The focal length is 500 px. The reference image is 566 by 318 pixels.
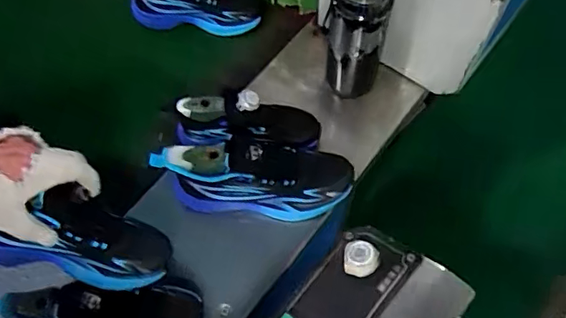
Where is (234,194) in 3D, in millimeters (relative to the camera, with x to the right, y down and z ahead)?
(-67, 49, 697)

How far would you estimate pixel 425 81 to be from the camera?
816 millimetres

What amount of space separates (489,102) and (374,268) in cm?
175.4

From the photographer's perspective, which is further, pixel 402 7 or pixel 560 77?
pixel 560 77

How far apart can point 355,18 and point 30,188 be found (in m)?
0.435

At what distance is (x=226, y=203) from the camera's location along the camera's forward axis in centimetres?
71.8

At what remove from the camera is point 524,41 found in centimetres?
200.2

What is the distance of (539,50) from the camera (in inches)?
77.97

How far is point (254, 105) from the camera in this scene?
2.259 ft

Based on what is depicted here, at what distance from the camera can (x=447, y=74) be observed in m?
0.772

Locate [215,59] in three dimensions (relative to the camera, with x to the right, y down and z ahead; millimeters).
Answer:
(-129, -188, 955)

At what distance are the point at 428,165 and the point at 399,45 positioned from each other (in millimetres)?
1389

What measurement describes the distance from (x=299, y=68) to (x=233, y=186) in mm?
281

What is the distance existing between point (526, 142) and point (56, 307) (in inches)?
74.79

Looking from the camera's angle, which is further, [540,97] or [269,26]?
[540,97]

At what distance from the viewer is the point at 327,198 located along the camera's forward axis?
2.319 feet

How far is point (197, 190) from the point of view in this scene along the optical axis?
700 mm

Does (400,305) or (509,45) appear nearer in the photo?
(400,305)

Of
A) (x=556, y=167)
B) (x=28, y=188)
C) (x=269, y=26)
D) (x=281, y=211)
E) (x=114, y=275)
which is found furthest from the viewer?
(x=556, y=167)

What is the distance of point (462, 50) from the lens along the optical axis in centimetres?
71.2

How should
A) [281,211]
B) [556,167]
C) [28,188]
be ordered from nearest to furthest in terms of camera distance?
[28,188]
[281,211]
[556,167]

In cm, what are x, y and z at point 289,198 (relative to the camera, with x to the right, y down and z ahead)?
(0.8, 5.4, 69.7)

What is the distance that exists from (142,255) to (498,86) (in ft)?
6.150
